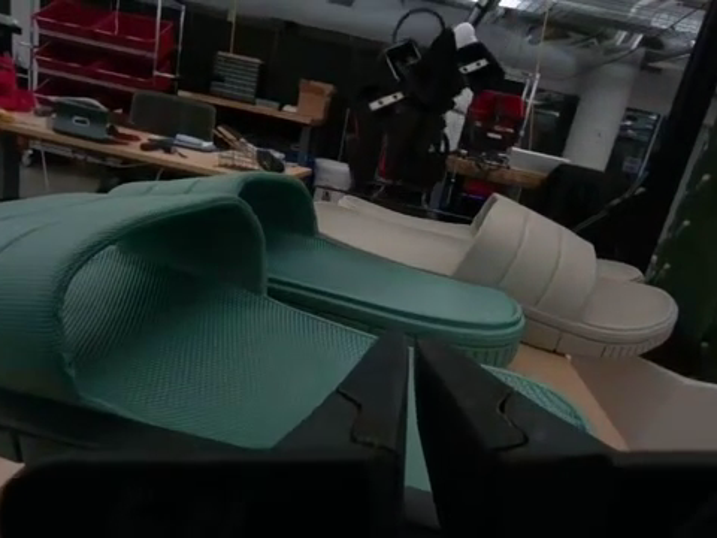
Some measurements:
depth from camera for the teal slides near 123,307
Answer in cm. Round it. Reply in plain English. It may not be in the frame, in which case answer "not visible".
The teal slides near 123,307 lie at roughly 16 centimetres from the camera.

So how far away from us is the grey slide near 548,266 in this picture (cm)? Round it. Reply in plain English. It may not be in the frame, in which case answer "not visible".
From the look of it, the grey slide near 548,266 is 28 centimetres from the camera.

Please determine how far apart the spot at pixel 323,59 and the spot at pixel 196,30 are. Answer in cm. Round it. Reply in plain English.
The spot at pixel 323,59 and the spot at pixel 196,30 are 119 centimetres apart.

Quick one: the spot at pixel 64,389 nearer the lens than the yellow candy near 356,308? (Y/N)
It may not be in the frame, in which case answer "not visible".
not visible

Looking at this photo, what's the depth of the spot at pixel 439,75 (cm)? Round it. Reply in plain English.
Along the camera's viewing axis, the spot at pixel 439,75 is 57 centimetres out.

